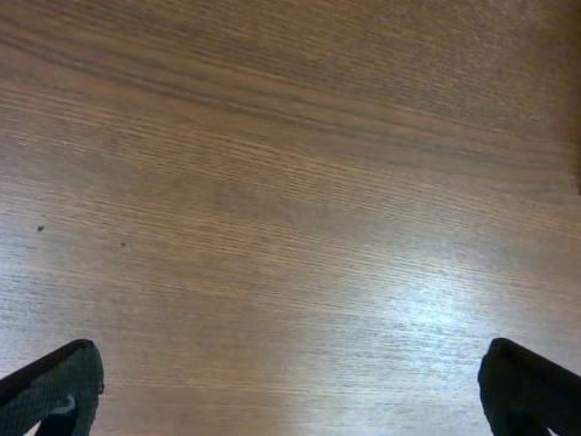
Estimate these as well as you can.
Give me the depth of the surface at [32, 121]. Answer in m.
0.187 meters

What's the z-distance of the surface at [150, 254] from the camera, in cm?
22.0 centimeters

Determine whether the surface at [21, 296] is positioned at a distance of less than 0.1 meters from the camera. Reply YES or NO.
NO

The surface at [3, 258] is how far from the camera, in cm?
20.9 centimeters

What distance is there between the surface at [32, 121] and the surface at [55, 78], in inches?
0.9 inches

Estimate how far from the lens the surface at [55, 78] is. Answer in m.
0.182 meters

